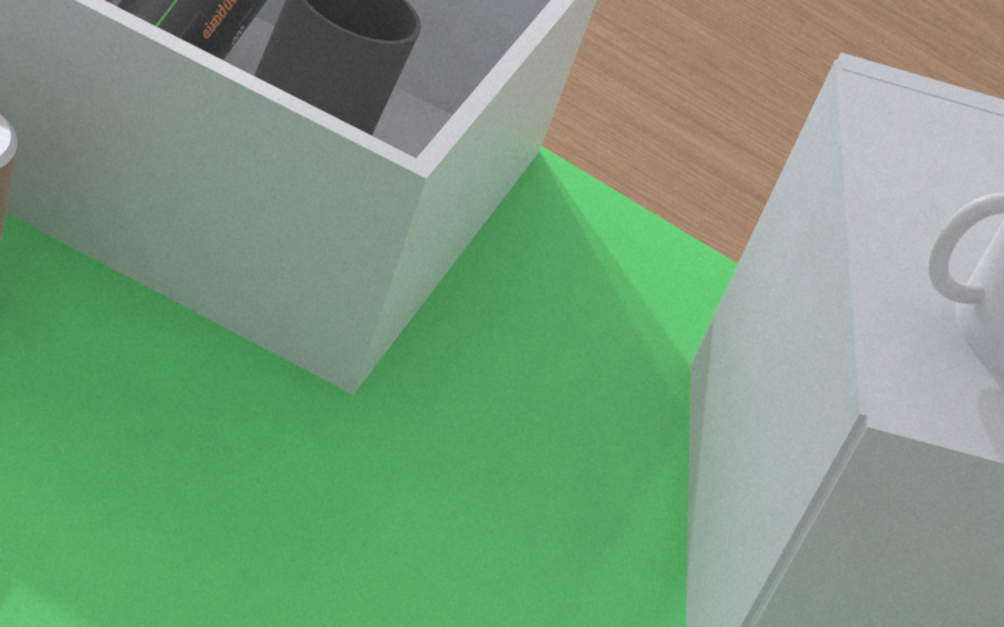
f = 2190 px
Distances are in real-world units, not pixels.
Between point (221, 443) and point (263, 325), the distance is 0.09 metres.
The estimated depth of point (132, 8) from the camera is 1.36 metres.
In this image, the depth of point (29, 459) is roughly 1.19 metres.
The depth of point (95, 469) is 1.19 metres.
